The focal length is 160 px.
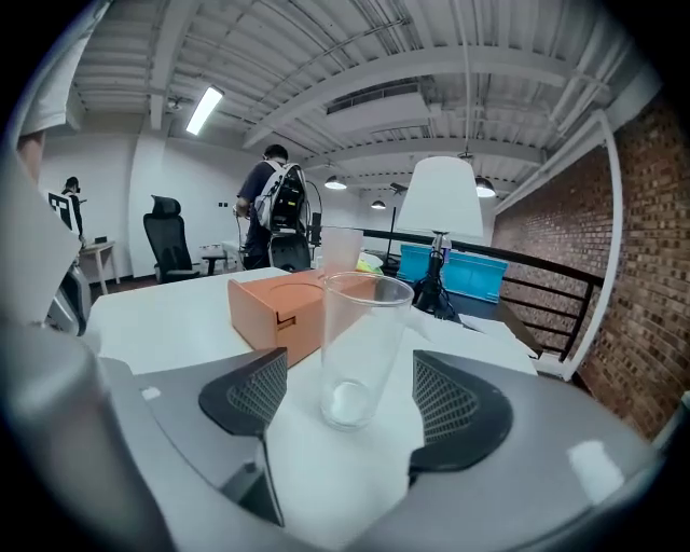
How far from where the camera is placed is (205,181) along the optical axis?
2.358 metres

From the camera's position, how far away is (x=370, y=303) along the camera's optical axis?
0.082 m

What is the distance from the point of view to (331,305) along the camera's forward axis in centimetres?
9.3

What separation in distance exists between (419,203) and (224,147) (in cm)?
418.7

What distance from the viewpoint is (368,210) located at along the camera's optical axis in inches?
207.50

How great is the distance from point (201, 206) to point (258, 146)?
190.5 centimetres

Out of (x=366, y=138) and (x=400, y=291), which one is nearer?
(x=400, y=291)

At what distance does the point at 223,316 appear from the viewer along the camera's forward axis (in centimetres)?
25.5

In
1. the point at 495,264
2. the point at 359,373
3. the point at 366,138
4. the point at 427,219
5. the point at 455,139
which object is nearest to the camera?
the point at 359,373

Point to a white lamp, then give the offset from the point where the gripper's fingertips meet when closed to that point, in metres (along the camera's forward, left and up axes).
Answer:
[449, 199], offset (0.174, -0.211, 0.199)

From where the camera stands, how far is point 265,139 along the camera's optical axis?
109.81 inches

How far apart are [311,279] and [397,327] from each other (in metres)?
0.219

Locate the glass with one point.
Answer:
(358, 349)

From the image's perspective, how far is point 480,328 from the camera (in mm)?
295

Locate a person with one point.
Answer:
[256, 183]

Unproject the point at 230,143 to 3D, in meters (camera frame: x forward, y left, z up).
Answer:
(2.431, 2.442, 2.696)

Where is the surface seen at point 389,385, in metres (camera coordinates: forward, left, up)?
(0.165, -0.049, -0.131)

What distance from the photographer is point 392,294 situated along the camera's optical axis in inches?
4.74

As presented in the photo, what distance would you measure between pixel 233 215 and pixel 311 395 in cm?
404.1
